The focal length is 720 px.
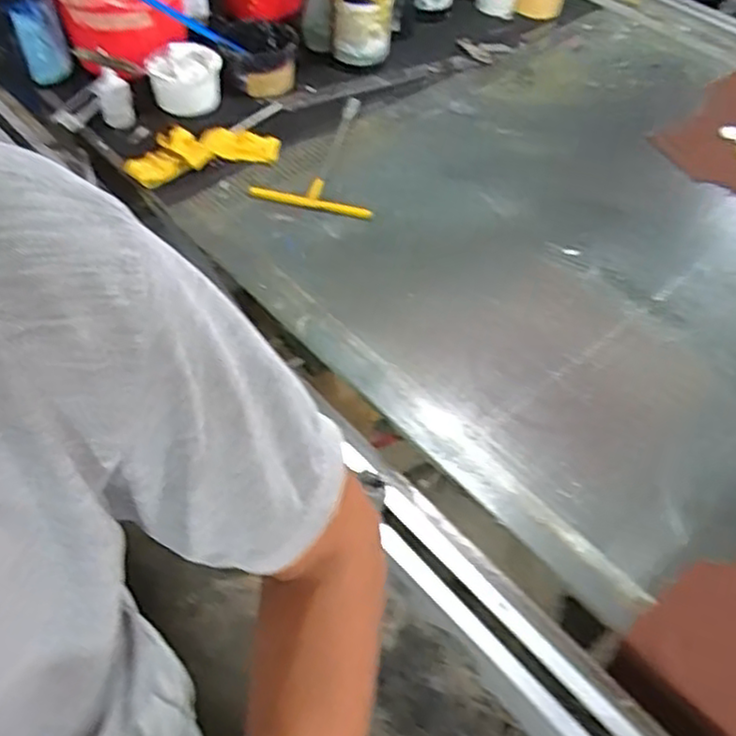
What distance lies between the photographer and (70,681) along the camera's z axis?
1.127ft

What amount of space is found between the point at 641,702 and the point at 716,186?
803mm

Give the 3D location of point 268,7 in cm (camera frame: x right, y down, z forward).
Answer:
(-17.3, -63.0, 126.5)

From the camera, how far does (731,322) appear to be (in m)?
0.940

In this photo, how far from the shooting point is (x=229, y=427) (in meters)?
0.312

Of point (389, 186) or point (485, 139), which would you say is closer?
point (389, 186)

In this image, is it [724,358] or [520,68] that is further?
[520,68]

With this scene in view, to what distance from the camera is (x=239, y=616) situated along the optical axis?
1407 mm

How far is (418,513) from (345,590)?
33.0cm

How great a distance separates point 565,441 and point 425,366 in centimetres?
18.1

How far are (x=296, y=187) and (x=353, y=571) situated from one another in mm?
734

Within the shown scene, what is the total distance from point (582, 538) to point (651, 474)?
0.118 meters

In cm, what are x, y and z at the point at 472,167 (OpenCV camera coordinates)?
(15.8, -30.3, 109.2)

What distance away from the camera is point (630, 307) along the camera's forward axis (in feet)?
3.083

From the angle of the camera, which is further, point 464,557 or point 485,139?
point 485,139

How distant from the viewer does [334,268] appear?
3.117 ft

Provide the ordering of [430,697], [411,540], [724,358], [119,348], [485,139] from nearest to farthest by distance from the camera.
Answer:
1. [119,348]
2. [411,540]
3. [724,358]
4. [485,139]
5. [430,697]

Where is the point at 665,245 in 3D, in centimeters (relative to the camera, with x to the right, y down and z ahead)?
(41.7, -17.2, 101.5)

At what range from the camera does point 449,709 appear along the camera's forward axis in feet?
4.405

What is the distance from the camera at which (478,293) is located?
930 mm

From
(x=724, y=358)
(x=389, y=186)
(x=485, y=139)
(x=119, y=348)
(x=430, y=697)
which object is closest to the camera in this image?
(x=119, y=348)

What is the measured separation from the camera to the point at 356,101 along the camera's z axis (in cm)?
113.7

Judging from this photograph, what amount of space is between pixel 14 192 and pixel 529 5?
4.436 ft
